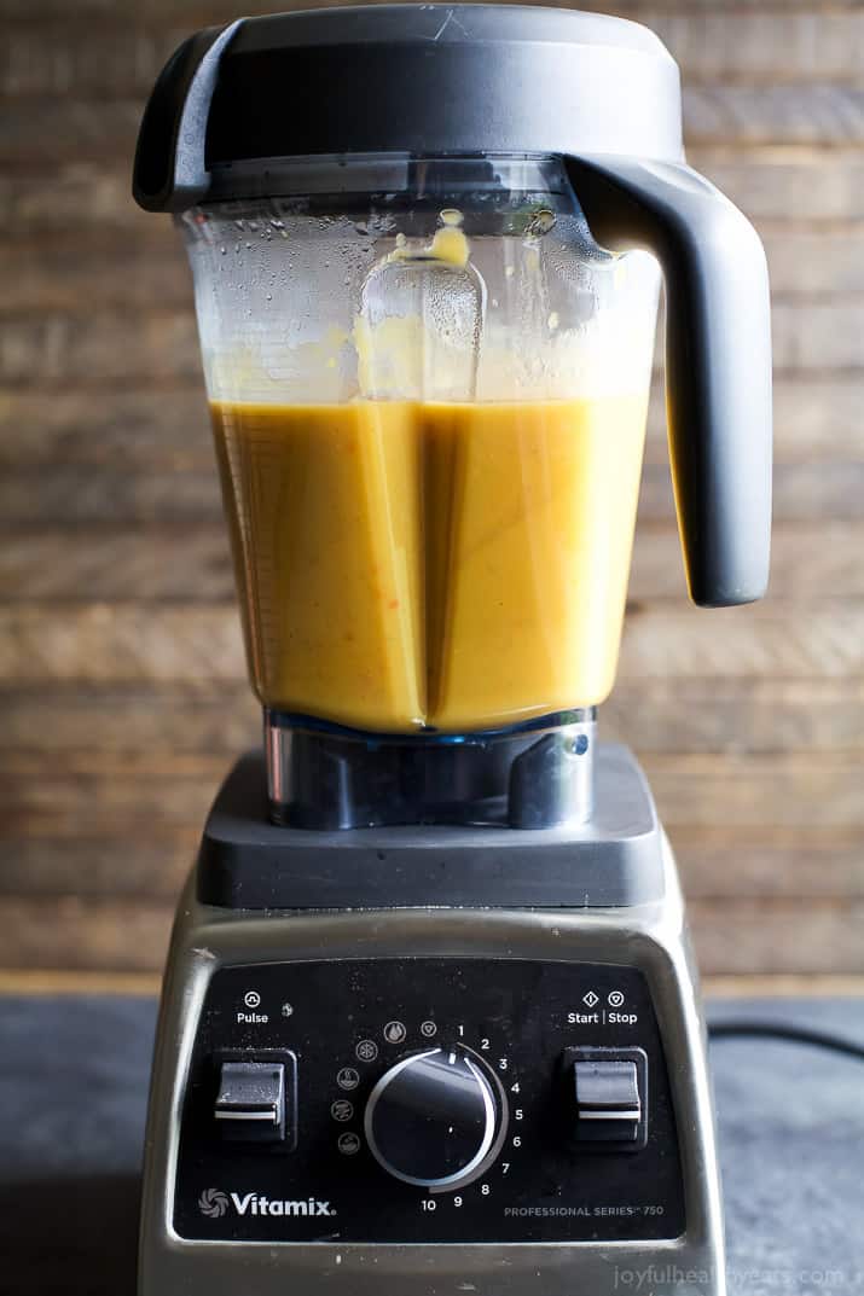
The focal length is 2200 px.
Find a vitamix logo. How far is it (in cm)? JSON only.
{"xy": [259, 1206], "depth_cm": 76.1}
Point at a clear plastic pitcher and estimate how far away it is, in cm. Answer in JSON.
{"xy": [424, 437], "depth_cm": 76.4}
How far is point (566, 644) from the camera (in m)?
0.792
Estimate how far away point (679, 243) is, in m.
0.698
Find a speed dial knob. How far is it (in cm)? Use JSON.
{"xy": [433, 1119], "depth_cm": 74.8}
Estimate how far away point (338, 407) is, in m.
0.762
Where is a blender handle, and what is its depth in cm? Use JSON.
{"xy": [703, 358], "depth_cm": 71.0}
